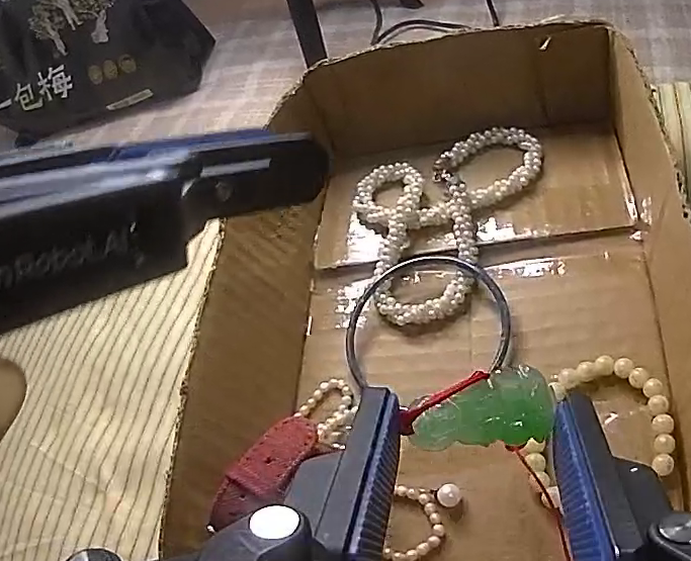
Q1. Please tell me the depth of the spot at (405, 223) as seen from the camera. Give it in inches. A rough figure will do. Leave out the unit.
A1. 11

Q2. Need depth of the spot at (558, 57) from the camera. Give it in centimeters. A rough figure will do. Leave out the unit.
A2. 27

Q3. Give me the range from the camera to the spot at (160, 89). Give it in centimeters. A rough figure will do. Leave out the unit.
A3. 48

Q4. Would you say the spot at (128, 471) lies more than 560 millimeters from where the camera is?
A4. no

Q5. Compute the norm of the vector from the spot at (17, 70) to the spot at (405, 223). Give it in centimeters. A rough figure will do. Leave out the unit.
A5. 42

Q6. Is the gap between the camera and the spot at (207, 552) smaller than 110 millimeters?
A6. yes

